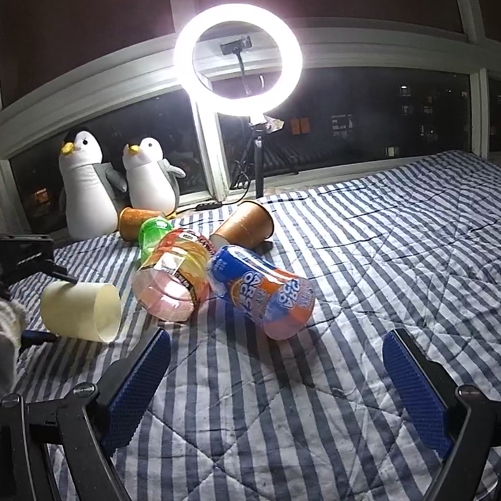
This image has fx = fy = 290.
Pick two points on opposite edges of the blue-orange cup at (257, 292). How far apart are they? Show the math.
Actual size ≈ 12.7 cm
Endpoints: (208, 267), (309, 319)
Apparent size = √((309 - 208)² + (319 - 267)²) = 114 px
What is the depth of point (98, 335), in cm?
28.6
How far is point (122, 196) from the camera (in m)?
0.66
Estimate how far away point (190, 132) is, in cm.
70.6
